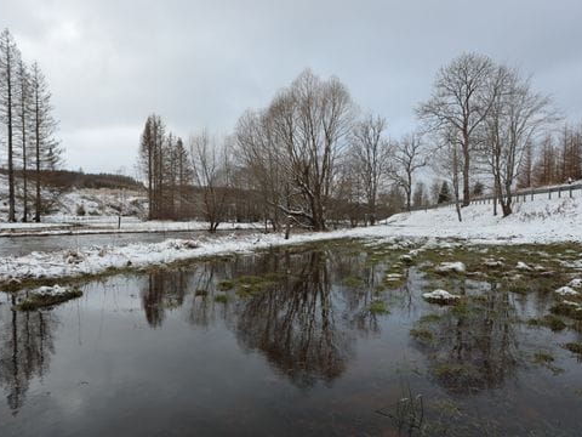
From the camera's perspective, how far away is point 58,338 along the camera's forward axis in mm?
5982

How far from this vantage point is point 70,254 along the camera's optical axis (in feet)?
40.4

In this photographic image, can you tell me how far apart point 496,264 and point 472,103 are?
28909mm

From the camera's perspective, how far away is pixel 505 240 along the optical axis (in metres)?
21.1

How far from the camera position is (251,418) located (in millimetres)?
3935

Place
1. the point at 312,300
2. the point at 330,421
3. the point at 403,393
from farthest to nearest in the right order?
the point at 312,300 > the point at 403,393 > the point at 330,421

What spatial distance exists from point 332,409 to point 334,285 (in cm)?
682

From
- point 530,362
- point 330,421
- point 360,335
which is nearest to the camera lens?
point 330,421

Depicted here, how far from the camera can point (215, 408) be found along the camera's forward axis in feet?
13.4

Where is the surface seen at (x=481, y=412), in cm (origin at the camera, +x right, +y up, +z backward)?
(205, -210, -425)

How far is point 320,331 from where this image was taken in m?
6.84

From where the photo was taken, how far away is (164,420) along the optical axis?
149 inches

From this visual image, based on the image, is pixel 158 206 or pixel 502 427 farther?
pixel 158 206

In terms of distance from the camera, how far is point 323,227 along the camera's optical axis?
3649 cm

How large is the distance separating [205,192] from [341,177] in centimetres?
1629

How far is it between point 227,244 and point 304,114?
60.1 ft

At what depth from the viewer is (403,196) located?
78766 millimetres

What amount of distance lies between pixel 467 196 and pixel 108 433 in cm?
4531

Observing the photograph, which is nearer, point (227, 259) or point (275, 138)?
point (227, 259)

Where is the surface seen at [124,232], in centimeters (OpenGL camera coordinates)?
(-1318, -110, -2797)

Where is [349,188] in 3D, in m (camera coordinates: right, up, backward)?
(7.36, 3.82, -48.49)

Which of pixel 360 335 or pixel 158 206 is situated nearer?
pixel 360 335

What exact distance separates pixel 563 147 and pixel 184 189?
2232 inches
